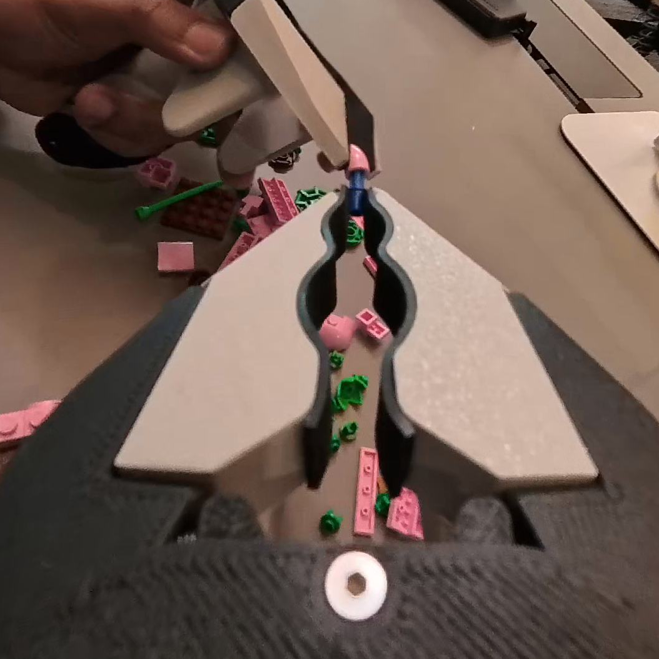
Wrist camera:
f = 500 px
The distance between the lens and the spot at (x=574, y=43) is 477 mm.
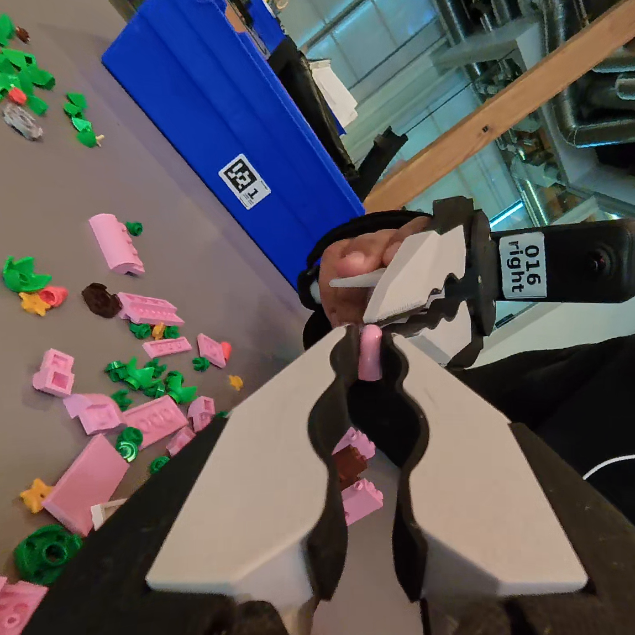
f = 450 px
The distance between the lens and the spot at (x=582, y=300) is 244 mm.
